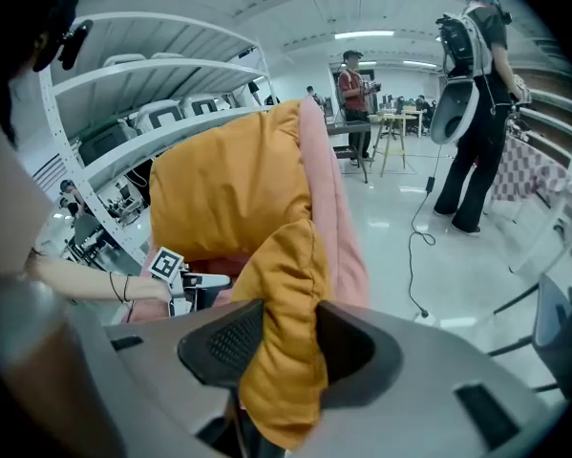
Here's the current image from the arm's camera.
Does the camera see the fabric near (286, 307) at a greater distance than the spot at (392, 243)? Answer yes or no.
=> No.
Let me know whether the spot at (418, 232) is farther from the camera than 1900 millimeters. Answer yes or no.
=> No.
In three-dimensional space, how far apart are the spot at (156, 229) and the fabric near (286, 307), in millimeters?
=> Approximately 459 millimeters.
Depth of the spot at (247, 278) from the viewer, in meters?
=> Approximately 0.112 meters.
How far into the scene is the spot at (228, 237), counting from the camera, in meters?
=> Approximately 0.333 meters.
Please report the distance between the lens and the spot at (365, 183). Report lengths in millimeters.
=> Approximately 1568 millimeters.
